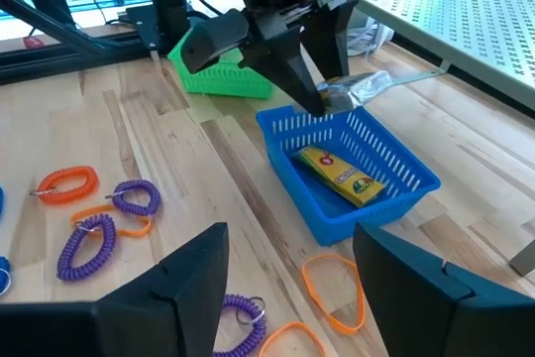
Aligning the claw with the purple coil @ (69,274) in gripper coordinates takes 6.7 inches left and 4.2 inches down.
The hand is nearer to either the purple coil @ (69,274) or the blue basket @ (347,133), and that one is the purple coil.
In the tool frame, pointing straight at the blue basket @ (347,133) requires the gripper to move down.
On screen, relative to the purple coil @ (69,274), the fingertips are higher.
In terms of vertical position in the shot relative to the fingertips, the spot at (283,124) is further up.
